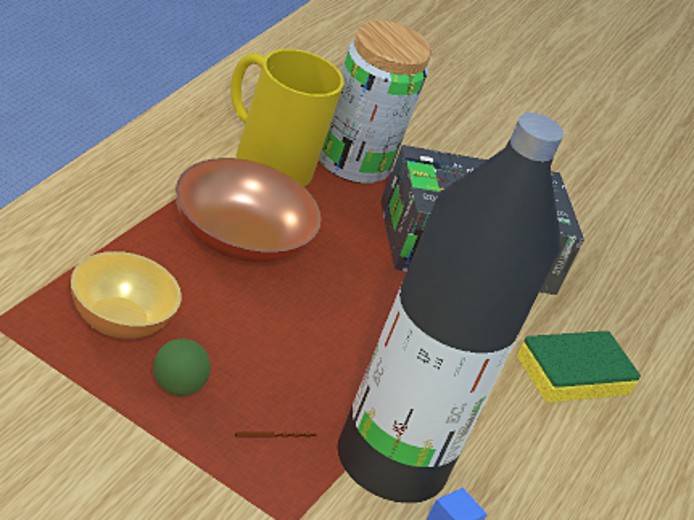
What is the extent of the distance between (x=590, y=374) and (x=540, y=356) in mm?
44

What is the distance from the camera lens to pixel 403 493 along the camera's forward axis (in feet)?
3.501

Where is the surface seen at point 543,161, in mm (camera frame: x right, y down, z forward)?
(123, -62, 922)

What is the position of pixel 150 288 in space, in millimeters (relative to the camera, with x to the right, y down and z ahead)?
(-156, 23, 1154)

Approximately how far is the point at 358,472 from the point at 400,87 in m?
0.394

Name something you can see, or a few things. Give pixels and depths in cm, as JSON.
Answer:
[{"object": "bowl", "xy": [124, 293], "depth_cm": 115.5}, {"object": "bottle", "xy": [456, 319], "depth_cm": 96.6}, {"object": "block", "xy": [456, 519], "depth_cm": 103.8}, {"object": "jar", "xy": [375, 102], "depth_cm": 131.7}]

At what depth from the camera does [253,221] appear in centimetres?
128.0

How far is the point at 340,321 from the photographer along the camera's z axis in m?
1.215

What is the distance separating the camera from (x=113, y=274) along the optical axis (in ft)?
3.780

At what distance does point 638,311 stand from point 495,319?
0.420 metres

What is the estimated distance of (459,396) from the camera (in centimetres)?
100.9

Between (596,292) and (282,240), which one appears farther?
(596,292)

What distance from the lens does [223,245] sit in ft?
3.929

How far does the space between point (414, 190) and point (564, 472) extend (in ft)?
0.926

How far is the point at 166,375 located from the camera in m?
1.067

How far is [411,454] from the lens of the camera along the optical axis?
104.2cm

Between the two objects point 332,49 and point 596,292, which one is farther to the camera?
point 332,49
